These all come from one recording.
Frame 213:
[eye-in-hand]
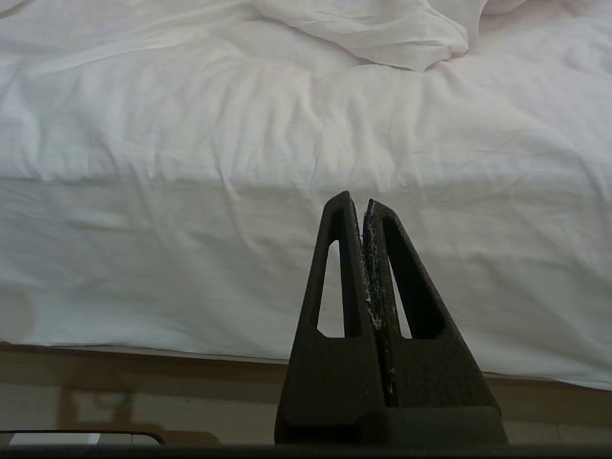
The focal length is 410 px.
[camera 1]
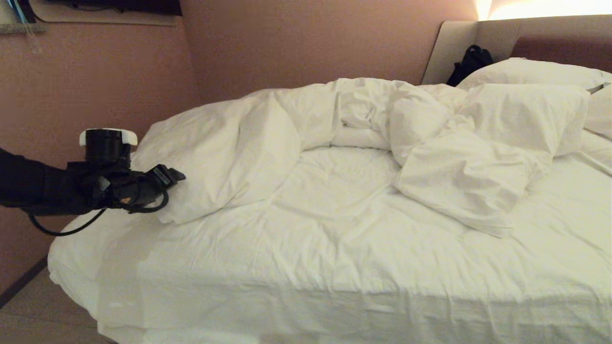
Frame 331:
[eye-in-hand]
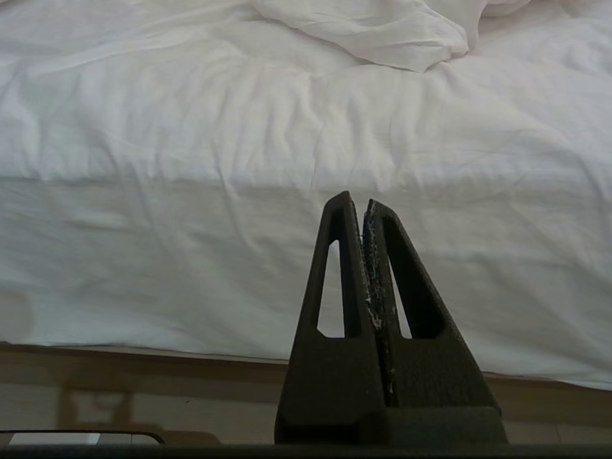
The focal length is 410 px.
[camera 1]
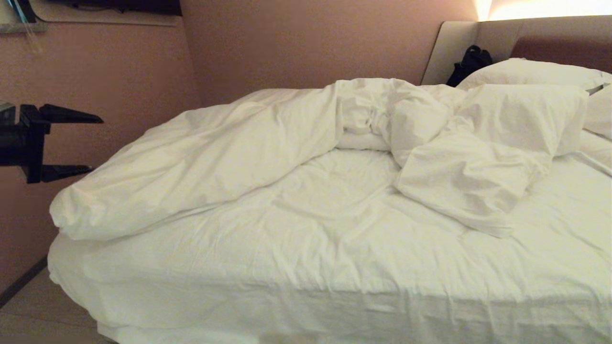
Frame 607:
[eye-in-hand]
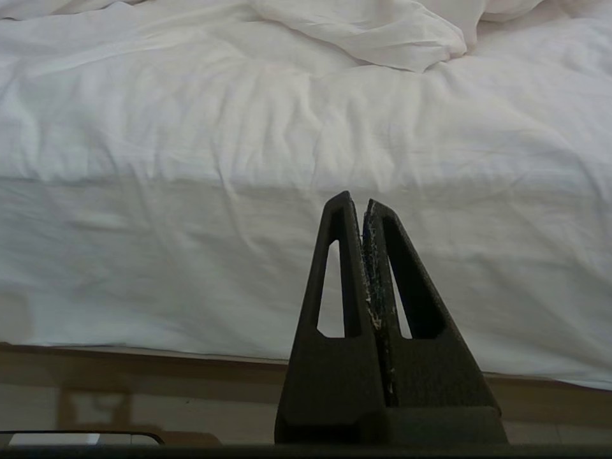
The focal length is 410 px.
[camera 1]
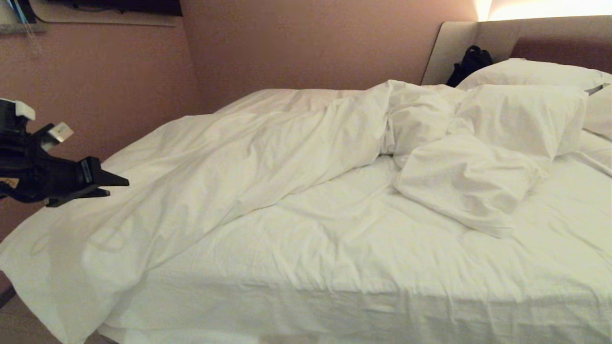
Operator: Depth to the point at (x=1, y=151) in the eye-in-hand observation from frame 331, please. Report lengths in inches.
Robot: 14.4 inches.
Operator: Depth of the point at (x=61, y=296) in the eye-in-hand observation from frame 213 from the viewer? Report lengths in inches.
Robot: 17.6 inches.
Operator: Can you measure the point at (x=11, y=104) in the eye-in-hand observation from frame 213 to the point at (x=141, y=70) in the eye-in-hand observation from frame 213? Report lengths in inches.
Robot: 4.5 inches.
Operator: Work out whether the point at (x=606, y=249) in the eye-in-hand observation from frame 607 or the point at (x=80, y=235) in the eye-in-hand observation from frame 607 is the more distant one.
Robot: The point at (x=80, y=235) in the eye-in-hand observation from frame 607.
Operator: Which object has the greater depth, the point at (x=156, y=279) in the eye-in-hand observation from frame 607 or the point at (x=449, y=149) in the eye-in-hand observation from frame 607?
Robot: The point at (x=156, y=279) in the eye-in-hand observation from frame 607.
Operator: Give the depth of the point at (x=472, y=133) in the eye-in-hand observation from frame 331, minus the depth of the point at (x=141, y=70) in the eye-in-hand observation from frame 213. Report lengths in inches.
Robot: -3.3 inches.
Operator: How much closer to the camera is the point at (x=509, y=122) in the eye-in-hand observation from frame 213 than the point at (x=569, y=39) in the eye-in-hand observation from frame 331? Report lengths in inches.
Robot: 4.1 inches.
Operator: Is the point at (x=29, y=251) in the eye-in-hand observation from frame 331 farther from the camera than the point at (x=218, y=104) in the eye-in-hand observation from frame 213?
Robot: Yes.
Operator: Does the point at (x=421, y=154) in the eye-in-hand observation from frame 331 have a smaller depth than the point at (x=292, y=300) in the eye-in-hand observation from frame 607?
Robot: Yes.
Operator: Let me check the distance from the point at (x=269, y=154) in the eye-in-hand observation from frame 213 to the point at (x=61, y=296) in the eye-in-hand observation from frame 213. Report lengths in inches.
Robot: 11.2 inches.
